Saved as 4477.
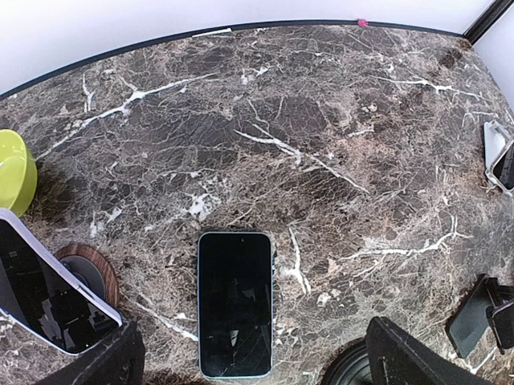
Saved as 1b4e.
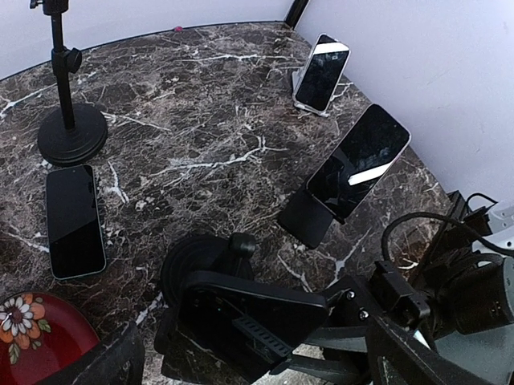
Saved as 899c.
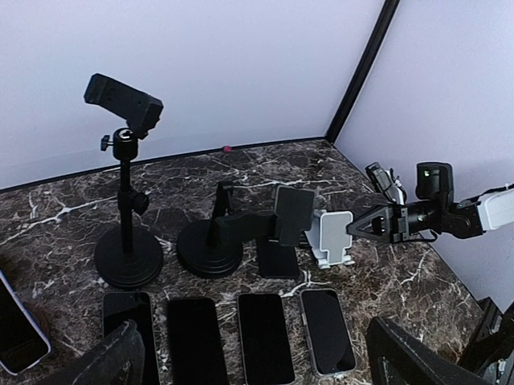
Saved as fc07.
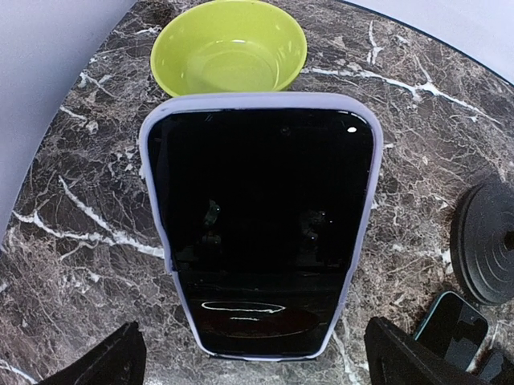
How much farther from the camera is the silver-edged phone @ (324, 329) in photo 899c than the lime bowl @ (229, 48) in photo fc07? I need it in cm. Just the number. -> 16.8
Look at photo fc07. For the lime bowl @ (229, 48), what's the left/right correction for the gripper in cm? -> left: 2.2
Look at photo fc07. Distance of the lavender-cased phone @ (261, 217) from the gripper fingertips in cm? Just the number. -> 4.6
